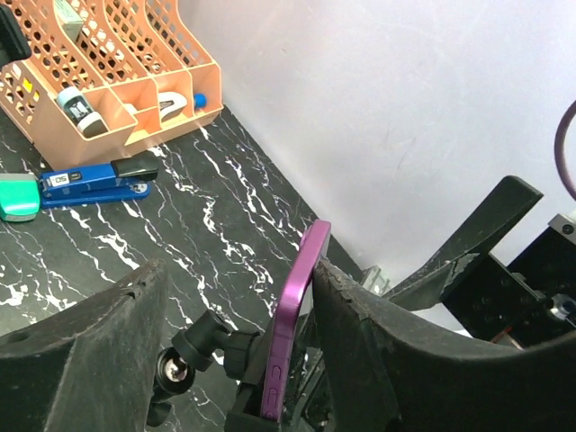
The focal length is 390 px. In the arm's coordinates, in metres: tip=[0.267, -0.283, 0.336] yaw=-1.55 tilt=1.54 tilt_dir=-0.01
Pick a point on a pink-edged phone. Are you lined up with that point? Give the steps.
Pink-edged phone: pixel (314, 243)
Going straight down, the gripper lands at: (33, 410)
Offset right in the image ≈ 0.027 m
Offset up in the image ≈ 0.013 m
Image right, in the arm's axes = (cos(yaw), sin(yaw)) = (cos(-1.55), sin(-1.55)) = (0.021, -1.000)
Image up, in the arm's axes = (-sin(yaw), cos(yaw)) = (1.000, 0.021)
Move = offset right * image right + offset up * image up = 0.027 * (0.021, -1.000) + 0.013 * (1.000, 0.021) = (0.014, -0.027) m
Goal = tip + move = (0.267, -0.283) + (0.014, -0.027) = (0.281, -0.310) m
Length of the move = sqrt(0.014^2 + (-0.027)^2) = 0.030 m
Lined up (within 0.02 m)? 0.030 >= 0.02, so no
